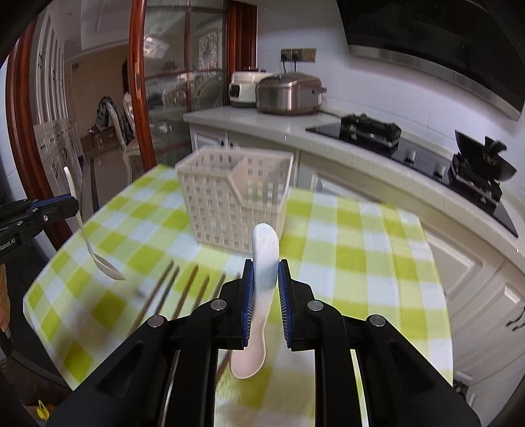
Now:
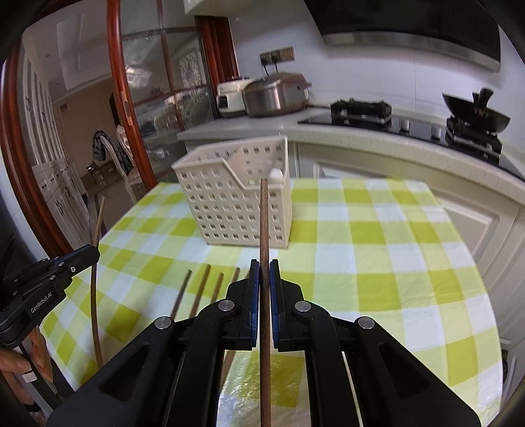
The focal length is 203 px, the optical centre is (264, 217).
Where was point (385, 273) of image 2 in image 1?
[359, 302]
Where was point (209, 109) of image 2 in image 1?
[219, 93]
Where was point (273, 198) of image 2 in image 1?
[268, 217]
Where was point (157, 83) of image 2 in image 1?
[173, 57]
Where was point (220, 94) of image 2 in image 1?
[233, 83]
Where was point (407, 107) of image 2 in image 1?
[416, 133]
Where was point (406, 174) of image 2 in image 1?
[401, 204]
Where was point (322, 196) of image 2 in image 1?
[315, 213]
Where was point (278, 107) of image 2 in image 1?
[289, 108]
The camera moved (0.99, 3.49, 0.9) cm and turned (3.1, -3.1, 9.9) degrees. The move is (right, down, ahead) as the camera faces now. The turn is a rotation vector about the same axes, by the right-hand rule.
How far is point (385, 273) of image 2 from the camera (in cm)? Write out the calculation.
In image 1: (359, 302)
Lens distortion: too large to triangulate
Estimated depth: about 23.0 cm
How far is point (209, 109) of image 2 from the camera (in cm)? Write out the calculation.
In image 1: (219, 93)
Lens distortion: too large to triangulate
Estimated depth: about 134.0 cm
